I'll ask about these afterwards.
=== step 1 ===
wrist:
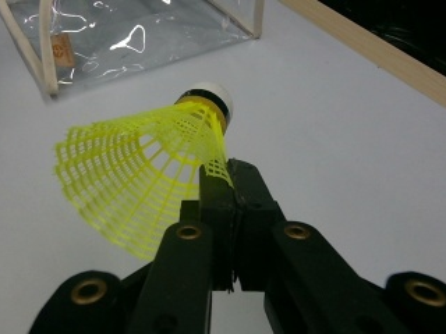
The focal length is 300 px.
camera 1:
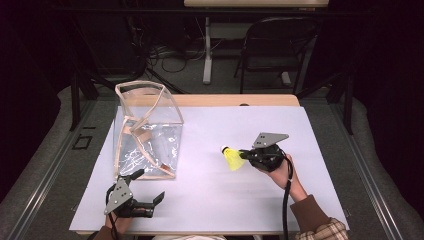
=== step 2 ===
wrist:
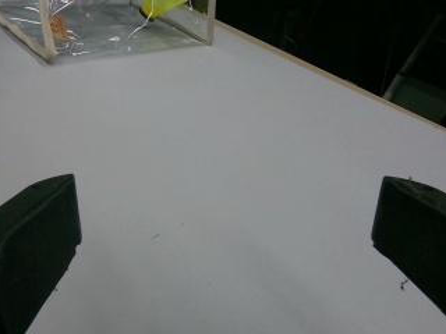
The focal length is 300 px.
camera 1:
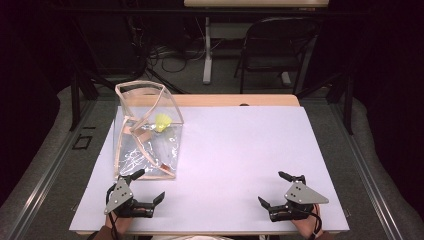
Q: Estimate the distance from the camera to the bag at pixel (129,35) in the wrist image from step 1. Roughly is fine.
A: Approx. 34 cm
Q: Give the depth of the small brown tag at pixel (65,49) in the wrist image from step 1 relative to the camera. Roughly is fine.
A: Approx. 27 cm
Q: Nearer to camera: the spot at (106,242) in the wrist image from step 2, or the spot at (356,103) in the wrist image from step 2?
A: The spot at (106,242) in the wrist image from step 2
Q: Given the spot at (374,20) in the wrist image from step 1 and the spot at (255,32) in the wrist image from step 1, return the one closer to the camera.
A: The spot at (255,32) in the wrist image from step 1
